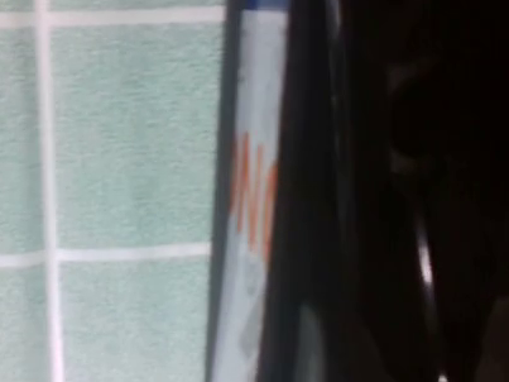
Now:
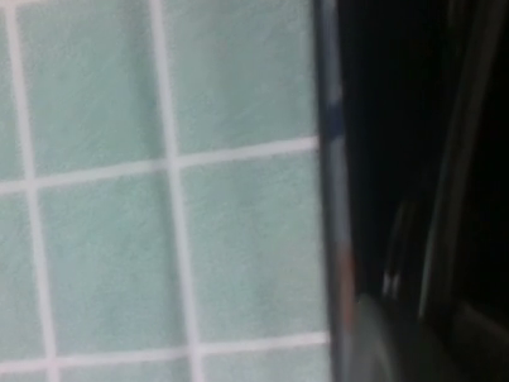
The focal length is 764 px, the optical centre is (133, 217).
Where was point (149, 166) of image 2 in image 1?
[12, 21]
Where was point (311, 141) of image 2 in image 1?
[220, 11]
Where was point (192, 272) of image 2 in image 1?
[57, 163]
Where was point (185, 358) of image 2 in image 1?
[40, 266]
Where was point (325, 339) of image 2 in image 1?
[206, 251]
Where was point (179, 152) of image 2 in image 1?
[53, 5]
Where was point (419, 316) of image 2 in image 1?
on the gripper
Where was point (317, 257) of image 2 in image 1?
[209, 157]
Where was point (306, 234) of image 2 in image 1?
[200, 128]
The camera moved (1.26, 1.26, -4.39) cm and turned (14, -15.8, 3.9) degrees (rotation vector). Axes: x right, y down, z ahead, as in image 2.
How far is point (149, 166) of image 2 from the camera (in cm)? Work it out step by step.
In image 1: (12, 21)
Lens distortion: small
Without the rotation = (12, 21) rotated by (-14, 15.8, -3.9) degrees = (219, 215)
Shift in x = 219 − 149 = 70 px
Pixels from centre = 219 − 133 = 86 px
Depth = (focal length × move right − pixels from centre × move ahead) / shift = (764 × 1.26 − 86 × (-4.39)) / 70 = (962.64 − (-377.54)) / 70 = 1340.18 / 70 = 19.1 cm
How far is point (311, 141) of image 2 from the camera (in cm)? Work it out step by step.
In image 1: (220, 11)
Lens distortion: small
Without the rotation = (220, 11) rotated by (-14, 15.8, -3.9) degrees = (431, 183)
Shift in x = 431 − 311 = 120 px
Pixels from centre = 431 − 133 = 298 px
Depth = (focal length × move right − pixels from centre × move ahead) / shift = (764 × 1.26 − 298 × (-4.39)) / 120 = (962.64 − (-1308.22)) / 120 = 2270.86 / 120 = 18.9 cm
